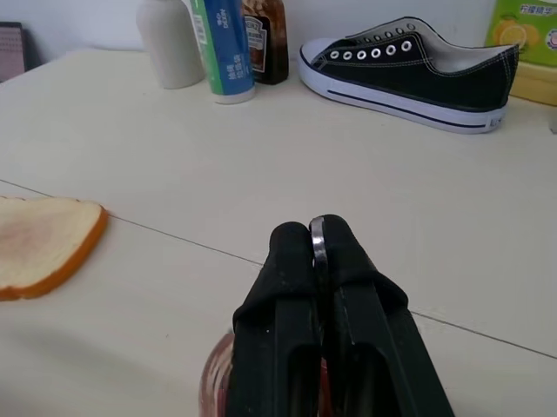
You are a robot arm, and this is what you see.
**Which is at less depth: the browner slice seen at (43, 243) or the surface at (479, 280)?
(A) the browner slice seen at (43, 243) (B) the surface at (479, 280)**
B

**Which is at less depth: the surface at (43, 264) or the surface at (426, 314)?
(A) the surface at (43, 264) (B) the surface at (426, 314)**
B

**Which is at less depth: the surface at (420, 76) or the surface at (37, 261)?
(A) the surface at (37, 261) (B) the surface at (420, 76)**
A

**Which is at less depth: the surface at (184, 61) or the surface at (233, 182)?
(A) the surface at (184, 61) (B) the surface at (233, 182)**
B

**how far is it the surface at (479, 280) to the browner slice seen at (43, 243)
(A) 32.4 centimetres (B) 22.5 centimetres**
A

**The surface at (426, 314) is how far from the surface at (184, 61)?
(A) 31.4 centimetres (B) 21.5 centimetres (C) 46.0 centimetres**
C

